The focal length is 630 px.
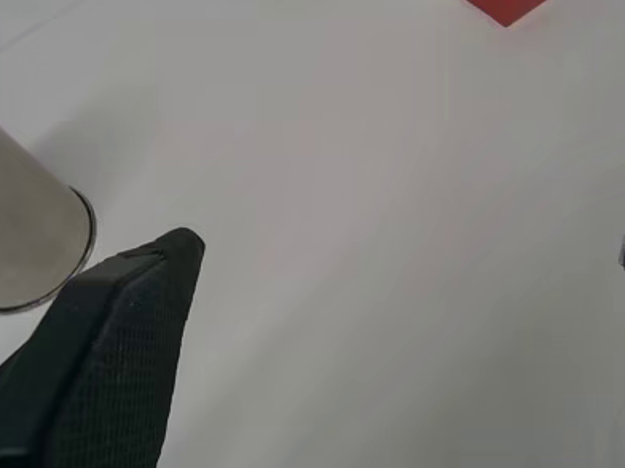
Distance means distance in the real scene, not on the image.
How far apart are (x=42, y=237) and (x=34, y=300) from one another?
0.094 feet

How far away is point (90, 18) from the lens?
1.069ft

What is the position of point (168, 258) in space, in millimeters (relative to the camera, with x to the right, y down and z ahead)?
(-20, 3, 90)

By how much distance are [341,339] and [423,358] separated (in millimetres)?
28

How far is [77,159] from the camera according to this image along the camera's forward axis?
0.279 meters

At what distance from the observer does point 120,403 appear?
2.83 inches

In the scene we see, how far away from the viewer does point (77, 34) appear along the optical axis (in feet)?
1.053

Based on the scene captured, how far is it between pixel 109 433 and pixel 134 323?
13 millimetres

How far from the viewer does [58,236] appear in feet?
0.796

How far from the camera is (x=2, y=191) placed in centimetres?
21.4

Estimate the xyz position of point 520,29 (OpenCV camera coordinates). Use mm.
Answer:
(93, -91, 269)

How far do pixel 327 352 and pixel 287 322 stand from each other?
0.74 inches

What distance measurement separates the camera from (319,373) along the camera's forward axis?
210mm

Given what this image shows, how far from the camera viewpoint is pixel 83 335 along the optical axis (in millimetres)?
68

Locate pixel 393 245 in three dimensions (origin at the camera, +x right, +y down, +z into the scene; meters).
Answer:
(0.030, 0.004, 0.231)

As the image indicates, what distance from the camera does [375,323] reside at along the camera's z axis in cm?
21.7
